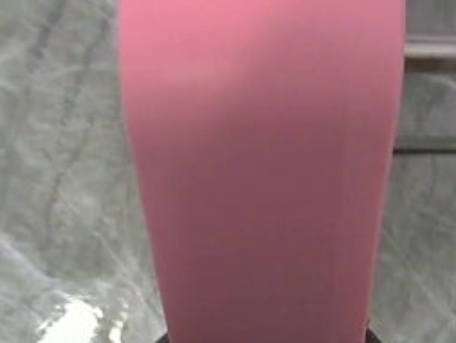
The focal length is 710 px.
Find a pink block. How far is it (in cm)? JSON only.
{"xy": [260, 17], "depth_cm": 7.7}
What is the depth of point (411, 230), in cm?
21.2
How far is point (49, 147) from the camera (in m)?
0.20
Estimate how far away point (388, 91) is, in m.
0.08
